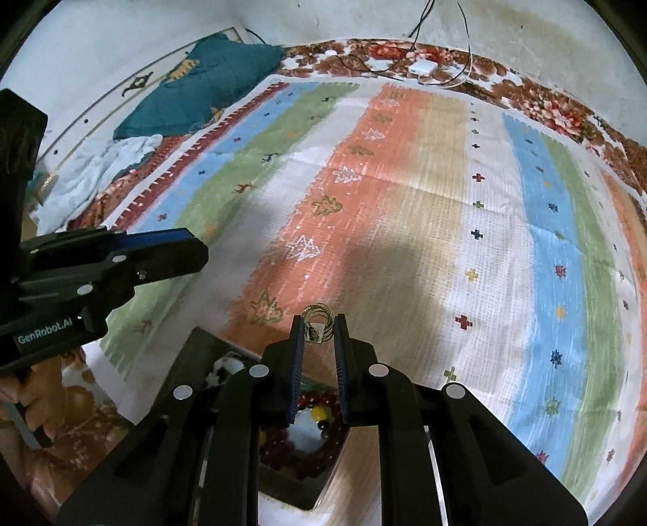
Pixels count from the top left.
How much extra distance from the camera does the teal cushion at (201,85) have compared with the small charm at (319,319)?
a: 20.0 cm b: 162.2 cm c: 80.8 cm d: 40.2 cm
d
The small charm at (319,319) and the teal cushion at (201,85): distance?
a: 37.5 cm b: 77.4 cm
b
depth of the spot at pixel (165,81) relative to the spot at pixel (244,156), how much more
a: 10.5 cm b: 16.0 cm
b
Please compute the straight-line distance between the spot at pixel (189,94) and the spot at pixel (165,81).
a: 15.9 cm b: 24.5 cm
b
Distance from the spot at pixel (408,347) to the spot at pixel (212,347)?
a: 35.9 cm b: 16.9 cm c: 8.0 cm
b
